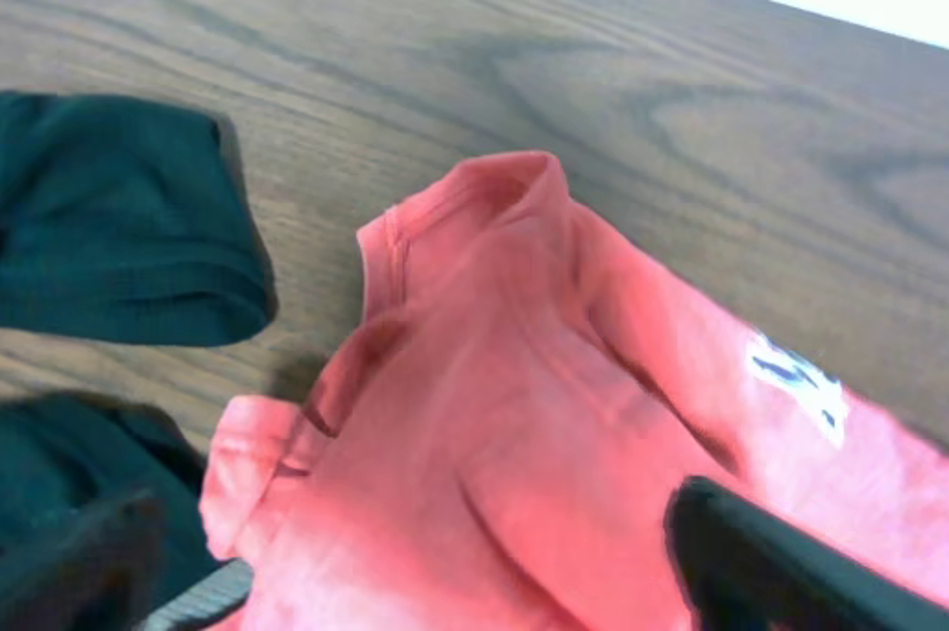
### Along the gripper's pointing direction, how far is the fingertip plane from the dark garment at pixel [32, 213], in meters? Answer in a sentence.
The axial distance from the jaws to the dark garment at pixel [32, 213] is 0.155 meters.

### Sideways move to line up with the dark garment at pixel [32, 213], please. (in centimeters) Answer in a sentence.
The arm's lateral step to align the jaws with the dark garment at pixel [32, 213] is 15.2 centimeters to the left.

